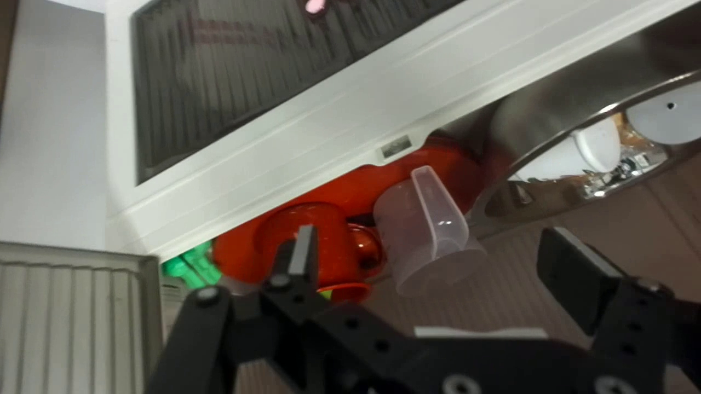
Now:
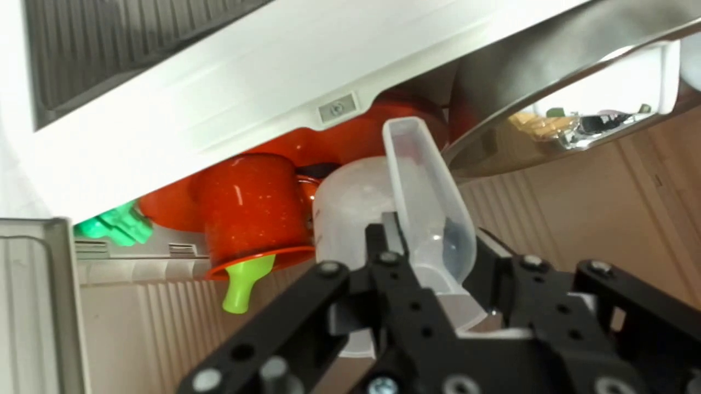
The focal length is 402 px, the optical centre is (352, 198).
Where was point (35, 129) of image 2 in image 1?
[136, 184]
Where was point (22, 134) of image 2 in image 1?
[125, 189]
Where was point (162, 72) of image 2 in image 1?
[247, 129]
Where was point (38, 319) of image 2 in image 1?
[133, 343]
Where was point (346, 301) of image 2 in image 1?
on the gripper
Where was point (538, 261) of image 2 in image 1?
on the gripper
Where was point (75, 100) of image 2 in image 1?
[170, 158]
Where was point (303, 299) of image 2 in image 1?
on the gripper
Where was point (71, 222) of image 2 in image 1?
[161, 260]
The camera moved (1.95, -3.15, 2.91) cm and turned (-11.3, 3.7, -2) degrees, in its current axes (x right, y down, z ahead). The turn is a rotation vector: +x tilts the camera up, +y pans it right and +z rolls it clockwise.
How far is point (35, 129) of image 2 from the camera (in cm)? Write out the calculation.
Same point in image 1: (136, 184)
Lens distortion: small
Without the rotation = (136, 184) rotated by (11.3, -3.7, 2) degrees = (96, 92)
Parallax in x = 96 - 35 = 61 px
Pixels from centre = 96 - 352 = -256 px
Depth = (focal length × move right - pixels from centre × move ahead) / parallax = (402 × 1.95 - (-256) × 2.91) / 61 = (783.9 - (-744.96)) / 61 = 1528.86 / 61 = 25.1 cm
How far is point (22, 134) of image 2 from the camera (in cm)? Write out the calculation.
Same point in image 1: (125, 189)
Lens distortion: small
Without the rotation = (125, 189) rotated by (11.3, -3.7, 2) degrees = (84, 97)
Parallax in x = 84 - 22 = 62 px
Pixels from centre = 84 - 352 = -268 px
Depth = (focal length × move right - pixels from centre × move ahead) / parallax = (402 × 1.95 - (-268) × 2.91) / 62 = (783.9 - (-779.88)) / 62 = 1563.78 / 62 = 25.2 cm
